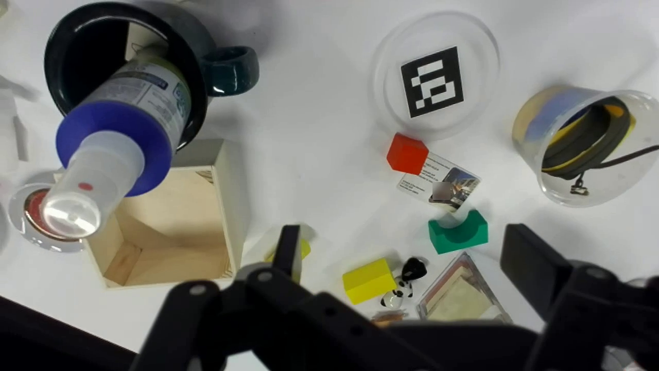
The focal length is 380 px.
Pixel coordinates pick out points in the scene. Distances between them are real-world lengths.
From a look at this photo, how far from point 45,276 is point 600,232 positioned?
2.259 feet

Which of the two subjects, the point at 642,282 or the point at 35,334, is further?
the point at 35,334

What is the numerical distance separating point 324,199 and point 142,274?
0.209m

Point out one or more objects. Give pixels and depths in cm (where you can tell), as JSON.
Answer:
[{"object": "strap-filled plastic cup", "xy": [530, 123], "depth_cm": 36.4}, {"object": "yellow cylinder", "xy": [306, 250]}, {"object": "red cube", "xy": [407, 155], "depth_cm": 37.3}, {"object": "curved notch", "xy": [443, 242], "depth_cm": 43.3}, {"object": "printed card", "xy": [419, 184], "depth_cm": 42.6}, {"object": "yellow block", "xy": [368, 281], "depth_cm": 46.0}]

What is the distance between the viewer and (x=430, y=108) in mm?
383

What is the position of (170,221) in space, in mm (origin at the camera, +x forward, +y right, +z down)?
(421, -180, 37)

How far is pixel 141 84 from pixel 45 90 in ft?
0.676

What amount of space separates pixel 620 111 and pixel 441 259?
249 millimetres

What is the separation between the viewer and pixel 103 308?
0.481m

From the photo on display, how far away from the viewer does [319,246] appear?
46.0 cm

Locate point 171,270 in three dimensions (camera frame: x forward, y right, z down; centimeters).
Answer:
(40.4, -17.3, 8.8)

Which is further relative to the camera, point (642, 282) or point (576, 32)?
point (642, 282)

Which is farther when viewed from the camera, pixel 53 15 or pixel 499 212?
pixel 499 212

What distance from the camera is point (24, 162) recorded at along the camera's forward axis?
37.2 centimetres

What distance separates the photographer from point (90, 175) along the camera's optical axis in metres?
0.154

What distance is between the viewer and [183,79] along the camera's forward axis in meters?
0.259

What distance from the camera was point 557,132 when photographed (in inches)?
13.94

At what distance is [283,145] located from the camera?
1.280 ft
